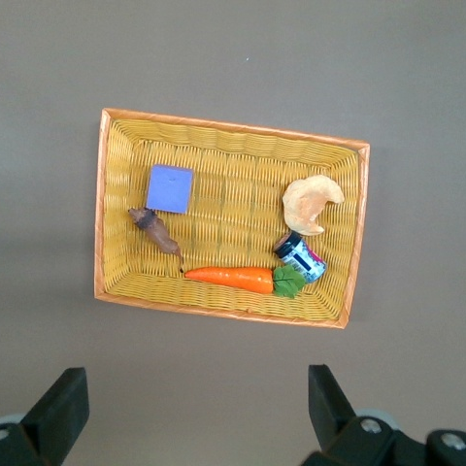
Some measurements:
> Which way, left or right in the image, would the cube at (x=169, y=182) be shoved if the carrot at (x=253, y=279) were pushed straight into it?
Left.
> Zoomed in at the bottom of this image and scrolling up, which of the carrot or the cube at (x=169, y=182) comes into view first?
The carrot.
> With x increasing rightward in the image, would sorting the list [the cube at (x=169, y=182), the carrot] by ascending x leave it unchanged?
Yes.
